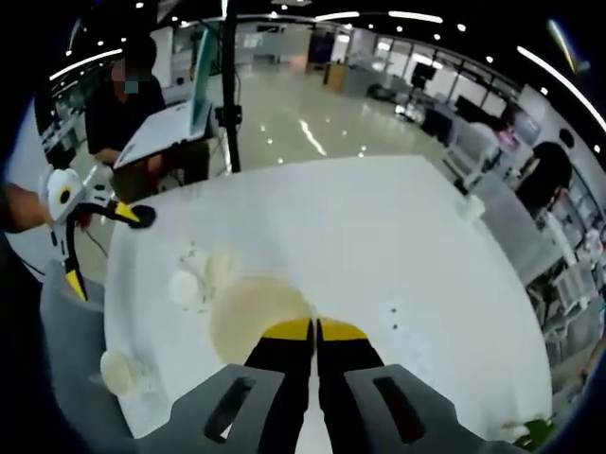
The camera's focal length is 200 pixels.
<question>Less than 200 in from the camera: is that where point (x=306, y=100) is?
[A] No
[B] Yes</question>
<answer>[B] Yes</answer>
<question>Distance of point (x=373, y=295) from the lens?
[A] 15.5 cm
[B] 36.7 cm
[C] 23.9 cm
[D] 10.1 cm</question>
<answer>[B] 36.7 cm</answer>
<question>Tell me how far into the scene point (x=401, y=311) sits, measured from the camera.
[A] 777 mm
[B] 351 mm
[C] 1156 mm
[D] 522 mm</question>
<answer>[B] 351 mm</answer>
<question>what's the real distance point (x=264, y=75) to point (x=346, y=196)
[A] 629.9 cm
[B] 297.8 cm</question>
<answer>[A] 629.9 cm</answer>
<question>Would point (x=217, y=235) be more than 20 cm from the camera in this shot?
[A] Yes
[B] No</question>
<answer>[A] Yes</answer>
